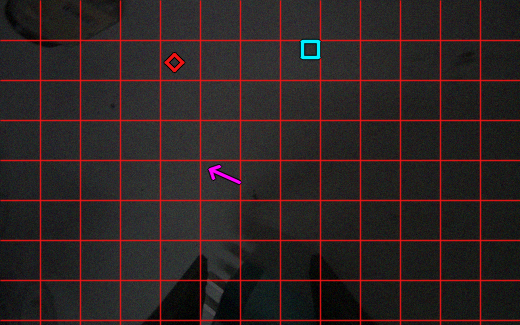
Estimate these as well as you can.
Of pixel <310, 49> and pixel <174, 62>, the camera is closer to pixel <310, 49>.
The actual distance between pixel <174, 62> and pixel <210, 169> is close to 9 centimeters.
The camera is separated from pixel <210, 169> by 12 centimeters.
